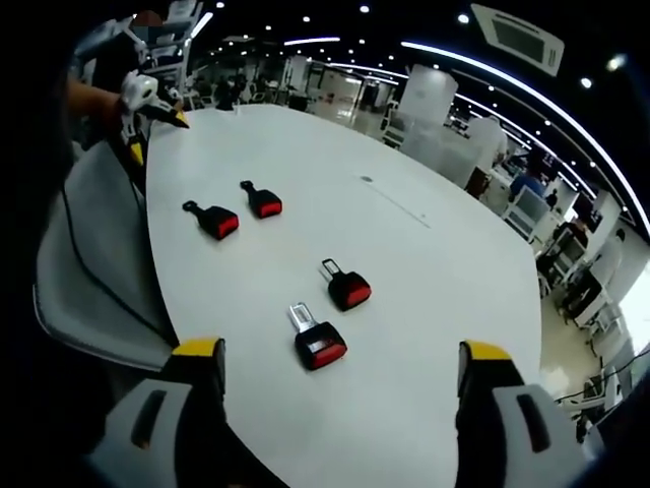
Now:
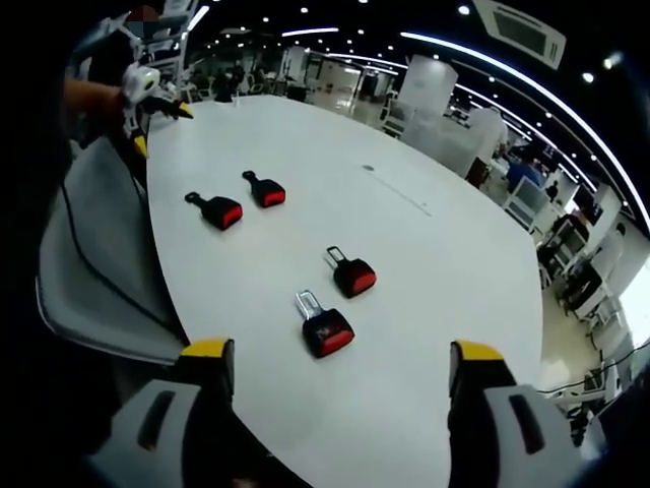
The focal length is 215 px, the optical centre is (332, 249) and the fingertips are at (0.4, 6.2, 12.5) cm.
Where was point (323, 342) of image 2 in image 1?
[315, 355]
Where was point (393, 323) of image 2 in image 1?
[388, 336]
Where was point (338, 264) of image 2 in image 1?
[333, 277]
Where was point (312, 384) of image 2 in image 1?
[305, 396]
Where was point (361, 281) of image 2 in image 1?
[355, 294]
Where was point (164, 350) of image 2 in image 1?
[158, 357]
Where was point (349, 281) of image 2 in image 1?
[344, 294]
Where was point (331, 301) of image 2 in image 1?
[325, 314]
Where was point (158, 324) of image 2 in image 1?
[154, 332]
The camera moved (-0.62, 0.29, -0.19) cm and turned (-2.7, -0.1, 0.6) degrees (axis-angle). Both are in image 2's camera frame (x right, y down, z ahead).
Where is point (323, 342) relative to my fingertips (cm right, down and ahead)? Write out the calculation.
In image 1: (315, 355)
Lens distortion: small
With the camera's turn undone = (315, 355) rotated by (2.7, 0.1, -0.6) degrees = (317, 343)
Disparity in x = 317 - 323 = -6 px, too small to triangulate
Depth by eye ≈ 22.5 cm
Right of the camera ≈ -1.0 cm
Down from the camera ≈ 10.5 cm
From the fingertips = (right, down, depth) - fingertips = (-1.0, 10.5, 22.5) - (0.4, 6.2, 12.5) = (-1.4, 4.3, 10.0) cm
Between the fingers? no
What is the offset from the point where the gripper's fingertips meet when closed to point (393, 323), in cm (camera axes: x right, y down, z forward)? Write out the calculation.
In image 1: (388, 336)
Lens distortion: small
With the camera's turn undone = (388, 336) rotated by (2.7, 0.1, -0.6) degrees = (388, 324)
Disparity in x = 388 - 393 = -5 px, too small to triangulate
Depth by eye ≈ 28.8 cm
Right of the camera ≈ 8.8 cm
Down from the camera ≈ 10.8 cm
From the fingertips = (right, down, depth) - fingertips = (8.8, 10.8, 28.8) - (0.4, 6.2, 12.5) = (8.4, 4.6, 16.3) cm
Between the fingers? no
